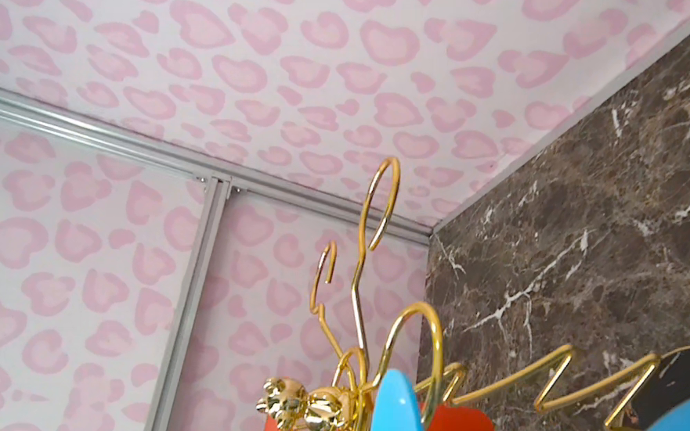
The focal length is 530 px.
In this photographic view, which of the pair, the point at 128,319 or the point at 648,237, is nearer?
the point at 648,237

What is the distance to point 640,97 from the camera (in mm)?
528

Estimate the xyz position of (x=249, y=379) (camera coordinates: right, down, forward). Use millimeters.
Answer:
(-149, 254, 881)

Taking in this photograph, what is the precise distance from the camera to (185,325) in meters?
0.850

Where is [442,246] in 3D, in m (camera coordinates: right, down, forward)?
(0.181, 0.053, 0.929)

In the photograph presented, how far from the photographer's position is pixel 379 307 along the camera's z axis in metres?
0.988

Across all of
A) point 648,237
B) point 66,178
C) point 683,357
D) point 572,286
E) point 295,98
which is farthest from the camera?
point 66,178

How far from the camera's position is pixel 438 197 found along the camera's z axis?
931mm

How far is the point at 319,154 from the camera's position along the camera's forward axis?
2.903 ft

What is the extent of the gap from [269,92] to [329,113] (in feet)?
0.285

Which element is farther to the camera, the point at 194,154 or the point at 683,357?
the point at 194,154

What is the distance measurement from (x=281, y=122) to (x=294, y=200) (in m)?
0.183

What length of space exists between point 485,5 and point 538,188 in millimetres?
232

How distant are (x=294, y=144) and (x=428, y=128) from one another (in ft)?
0.742

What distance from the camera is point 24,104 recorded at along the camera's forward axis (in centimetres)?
89.4

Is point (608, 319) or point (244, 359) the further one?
point (244, 359)

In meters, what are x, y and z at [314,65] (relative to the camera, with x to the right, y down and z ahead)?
(-0.033, -0.179, 0.710)

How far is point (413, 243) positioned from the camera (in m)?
1.052

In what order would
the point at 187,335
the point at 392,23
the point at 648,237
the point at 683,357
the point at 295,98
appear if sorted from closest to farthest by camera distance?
the point at 683,357 → the point at 648,237 → the point at 392,23 → the point at 295,98 → the point at 187,335

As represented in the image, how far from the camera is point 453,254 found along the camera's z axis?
87.4 cm

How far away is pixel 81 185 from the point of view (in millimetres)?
908

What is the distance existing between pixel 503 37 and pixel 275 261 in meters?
0.542

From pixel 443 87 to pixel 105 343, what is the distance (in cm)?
60.9
